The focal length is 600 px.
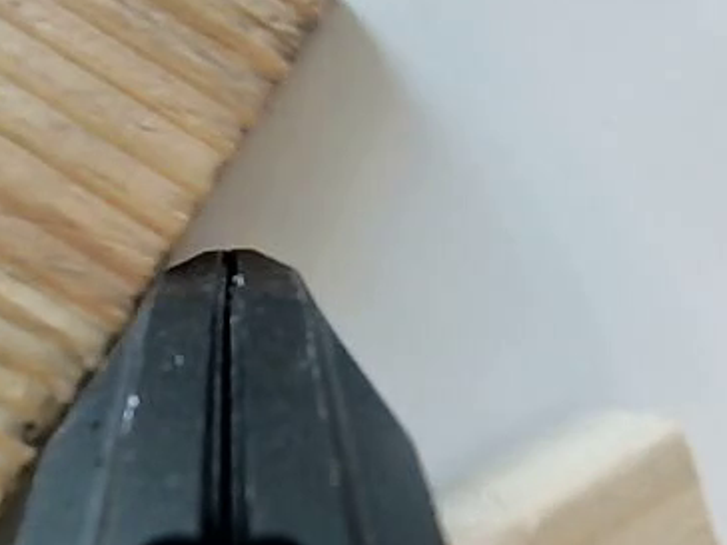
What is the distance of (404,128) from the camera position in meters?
0.123

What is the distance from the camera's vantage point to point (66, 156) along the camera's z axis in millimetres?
77

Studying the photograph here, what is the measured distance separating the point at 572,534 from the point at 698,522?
0.074 feet

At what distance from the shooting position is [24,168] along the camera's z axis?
0.074 metres

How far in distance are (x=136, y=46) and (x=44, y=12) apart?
14 mm

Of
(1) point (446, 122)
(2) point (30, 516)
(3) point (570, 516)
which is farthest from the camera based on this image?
(1) point (446, 122)

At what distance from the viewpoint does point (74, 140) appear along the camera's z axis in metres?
0.078

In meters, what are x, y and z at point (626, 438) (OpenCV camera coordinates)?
(0.039, 0.025, 0.104)

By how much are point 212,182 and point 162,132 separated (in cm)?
1.0

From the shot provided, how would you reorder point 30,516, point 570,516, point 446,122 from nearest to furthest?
point 30,516
point 570,516
point 446,122

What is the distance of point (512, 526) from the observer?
9.0 centimetres

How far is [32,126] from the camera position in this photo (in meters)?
0.076

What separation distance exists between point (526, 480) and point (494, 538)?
1.1 centimetres

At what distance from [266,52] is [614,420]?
3.23 inches

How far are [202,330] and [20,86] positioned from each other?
0.141ft

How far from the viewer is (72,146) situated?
0.078 m

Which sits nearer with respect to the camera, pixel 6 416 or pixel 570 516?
pixel 6 416

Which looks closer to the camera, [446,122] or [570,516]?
[570,516]

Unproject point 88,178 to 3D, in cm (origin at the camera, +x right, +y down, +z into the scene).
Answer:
(-3.7, -1.3, 7.8)

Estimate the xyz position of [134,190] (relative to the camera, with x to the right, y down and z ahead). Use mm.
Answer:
(-32, -11, 80)

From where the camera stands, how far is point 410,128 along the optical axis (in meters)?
0.123

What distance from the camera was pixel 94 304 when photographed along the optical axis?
2.93 inches

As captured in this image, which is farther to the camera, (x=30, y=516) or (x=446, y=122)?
(x=446, y=122)
